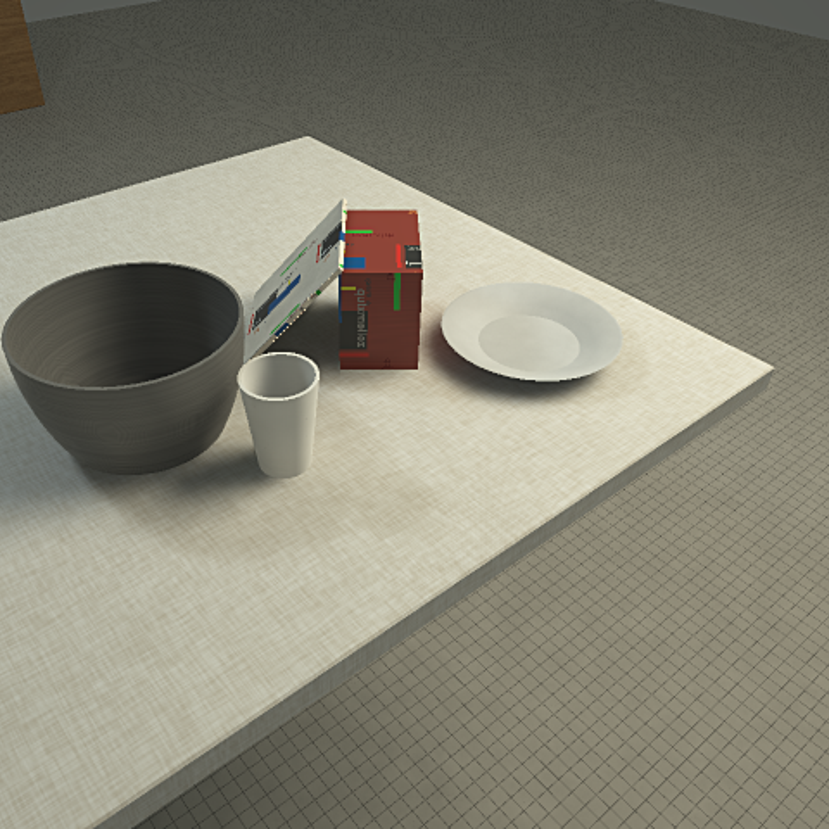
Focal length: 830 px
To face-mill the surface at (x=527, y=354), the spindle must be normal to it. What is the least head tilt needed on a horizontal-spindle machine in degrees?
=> 90
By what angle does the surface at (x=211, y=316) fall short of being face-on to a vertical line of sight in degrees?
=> 81
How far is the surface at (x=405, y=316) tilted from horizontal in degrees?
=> 90
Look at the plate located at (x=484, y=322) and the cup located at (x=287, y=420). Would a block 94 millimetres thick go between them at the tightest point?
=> Yep.
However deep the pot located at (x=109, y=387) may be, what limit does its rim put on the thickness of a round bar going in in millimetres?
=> 188
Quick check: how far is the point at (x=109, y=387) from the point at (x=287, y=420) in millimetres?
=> 135
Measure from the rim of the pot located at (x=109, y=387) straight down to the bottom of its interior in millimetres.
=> 107
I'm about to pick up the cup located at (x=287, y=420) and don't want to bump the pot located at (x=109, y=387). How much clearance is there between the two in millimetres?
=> 12
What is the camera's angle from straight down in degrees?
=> 51
